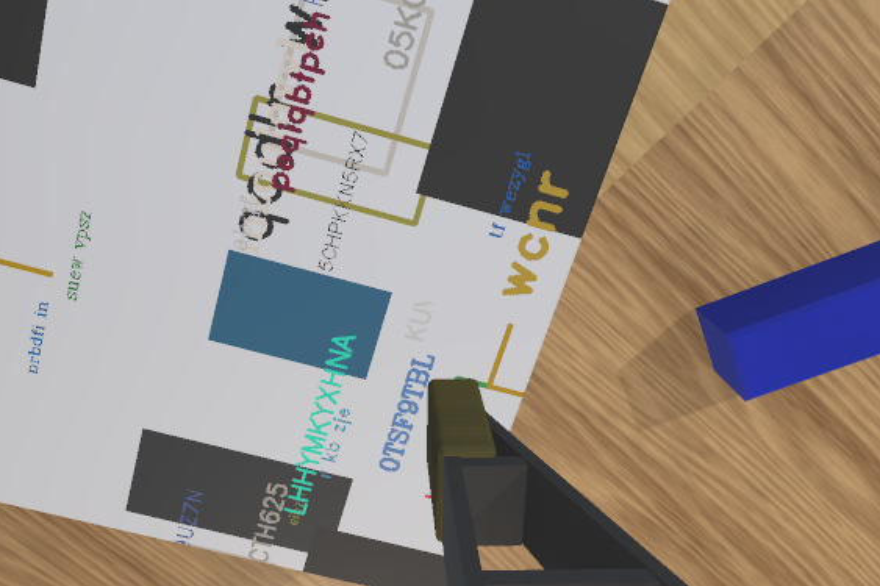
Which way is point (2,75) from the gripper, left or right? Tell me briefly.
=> Left, no doubt.
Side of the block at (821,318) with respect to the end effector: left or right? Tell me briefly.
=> right
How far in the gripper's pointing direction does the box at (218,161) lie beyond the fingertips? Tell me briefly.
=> About 3 inches, forward only.
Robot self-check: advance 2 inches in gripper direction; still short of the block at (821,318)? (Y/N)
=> Y
